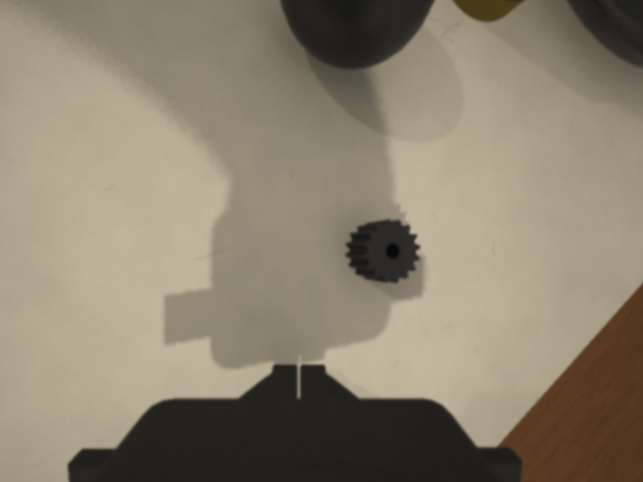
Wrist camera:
The distance between the lens and the gear at (x=376, y=251) is 135 mm.
The depth of the surface at (x=415, y=299) minus the depth of the surface at (x=16, y=264) comes out to 50 mm.
The surface at (x=490, y=408) sits 174 mm from the camera.
The distance from the camera to the surface at (x=498, y=323) is 177 mm.
Along the camera's viewing axis, the surface at (x=554, y=257) is 190 mm out.
The range from the camera to the surface at (x=517, y=405) is 180 mm.
